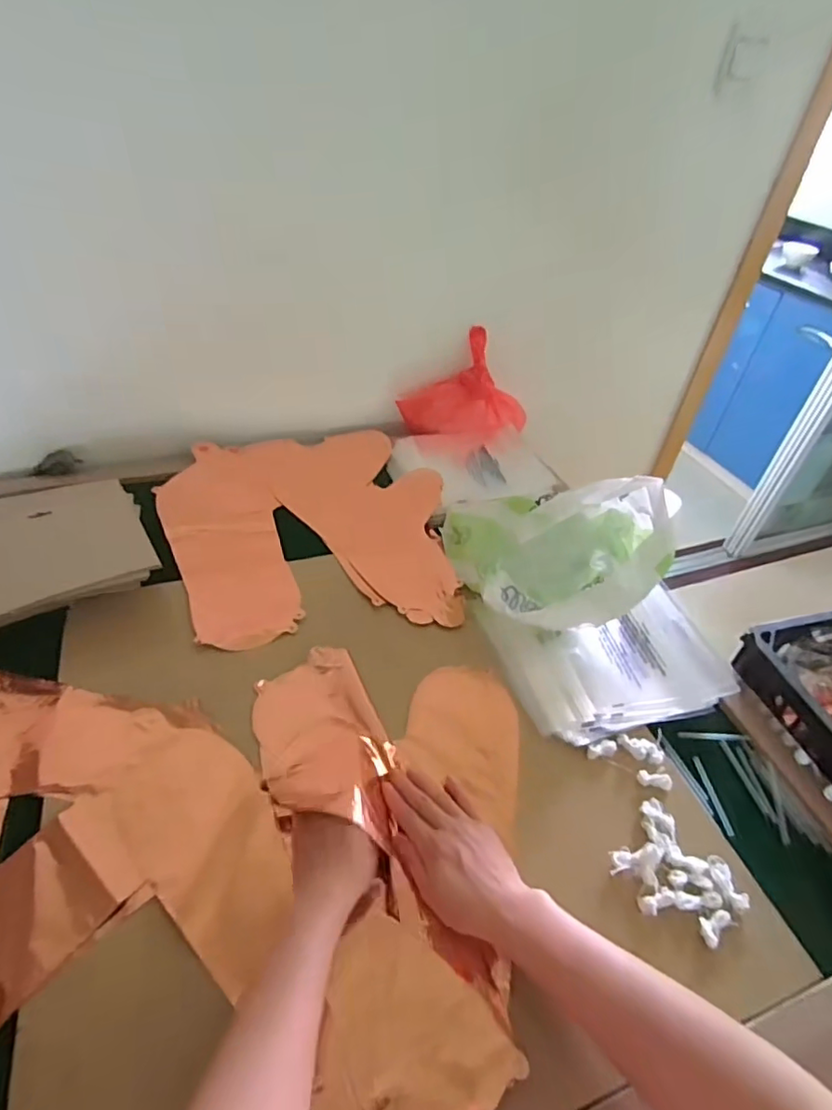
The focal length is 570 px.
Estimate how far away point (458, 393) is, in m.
0.96
